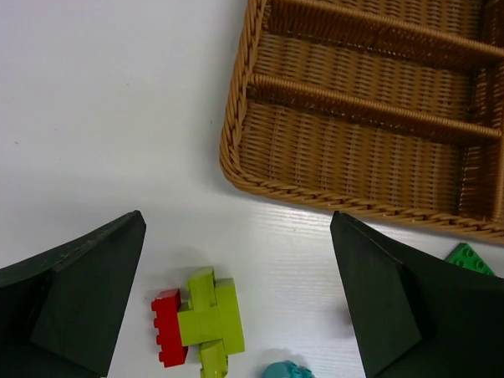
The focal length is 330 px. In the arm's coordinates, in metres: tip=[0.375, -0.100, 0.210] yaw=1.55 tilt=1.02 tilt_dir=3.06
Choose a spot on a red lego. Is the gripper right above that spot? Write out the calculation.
Red lego: pixel (165, 306)
Spot straight below the gripper: (227, 223)
Gap right in the image: about -0.057 m
Gap up in the image: about -0.077 m
Image right, in the arm's axes = (cos(yaw), sin(yaw)) = (cos(1.55), sin(1.55)) = (0.021, 1.000)
Image up, in the arm's axes = (-sin(yaw), cos(yaw)) = (-1.000, 0.021)
Move = gap right * image right + gap up * image up = -0.057 * (0.021, 1.000) + (-0.077) * (-1.000, 0.021) = (0.076, -0.059) m
Target = tip + move = (0.375, -0.100) + (0.076, -0.059) = (0.451, -0.159) m
Length of the move = sqrt(0.076^2 + (-0.059)^2) = 0.096 m
Lined up (within 0.02 m)? 0.096 >= 0.02, so no
